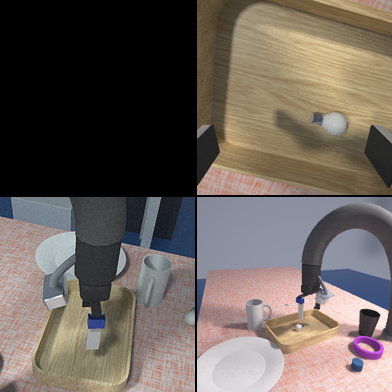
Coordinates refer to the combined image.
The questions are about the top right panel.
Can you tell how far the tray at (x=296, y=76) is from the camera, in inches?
5.8 in
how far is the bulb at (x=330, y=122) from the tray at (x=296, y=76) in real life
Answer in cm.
6.1 cm
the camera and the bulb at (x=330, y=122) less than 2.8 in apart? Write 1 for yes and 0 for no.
0
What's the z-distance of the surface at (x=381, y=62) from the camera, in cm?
14.3 cm
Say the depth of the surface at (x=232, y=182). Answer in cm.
20.9 cm
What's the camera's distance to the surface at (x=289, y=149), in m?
0.182 m
